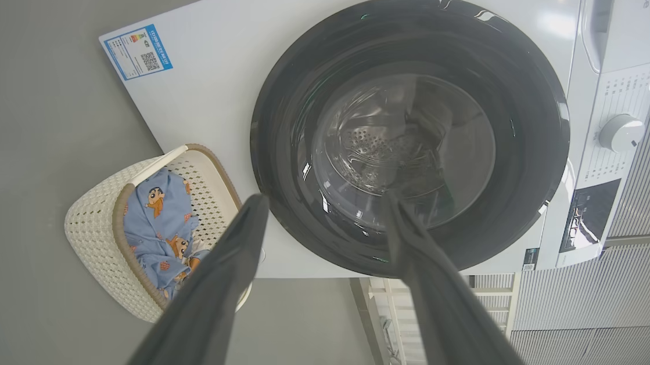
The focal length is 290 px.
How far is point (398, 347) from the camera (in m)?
2.18
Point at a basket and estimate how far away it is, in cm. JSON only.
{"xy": [93, 220], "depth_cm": 35.6}
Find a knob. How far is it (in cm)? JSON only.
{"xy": [620, 136], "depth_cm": 39.0}
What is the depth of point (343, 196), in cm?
54.6
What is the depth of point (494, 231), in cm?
47.0
